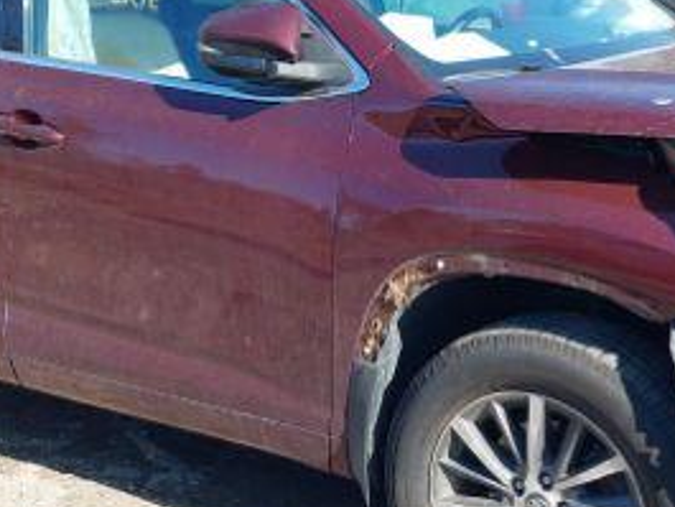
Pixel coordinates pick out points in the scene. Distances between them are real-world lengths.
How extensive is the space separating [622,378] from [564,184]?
46 cm

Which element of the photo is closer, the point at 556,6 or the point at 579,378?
the point at 579,378

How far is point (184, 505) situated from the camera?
452 cm

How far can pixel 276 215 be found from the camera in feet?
12.1

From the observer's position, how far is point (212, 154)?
3795 mm

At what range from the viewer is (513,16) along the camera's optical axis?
13.6 feet

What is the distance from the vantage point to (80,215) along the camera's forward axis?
410cm

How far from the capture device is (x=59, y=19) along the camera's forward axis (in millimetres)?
4280

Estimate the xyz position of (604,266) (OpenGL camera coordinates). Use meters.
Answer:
(0.59, -0.03, -3.15)

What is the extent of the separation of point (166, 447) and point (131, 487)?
352 millimetres

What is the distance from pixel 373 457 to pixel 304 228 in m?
0.61

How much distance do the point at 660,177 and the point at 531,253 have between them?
34 cm

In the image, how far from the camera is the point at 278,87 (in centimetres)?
374

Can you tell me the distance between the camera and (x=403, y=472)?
140 inches

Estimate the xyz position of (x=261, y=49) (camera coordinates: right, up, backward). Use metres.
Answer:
(-0.19, 0.50, -3.54)

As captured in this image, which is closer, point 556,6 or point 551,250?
point 551,250

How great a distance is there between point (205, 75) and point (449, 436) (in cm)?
123

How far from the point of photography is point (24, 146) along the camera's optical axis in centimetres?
419

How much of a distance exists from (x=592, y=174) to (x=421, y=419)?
2.41 feet

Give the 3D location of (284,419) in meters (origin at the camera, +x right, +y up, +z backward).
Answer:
(-0.14, -0.44, -3.82)
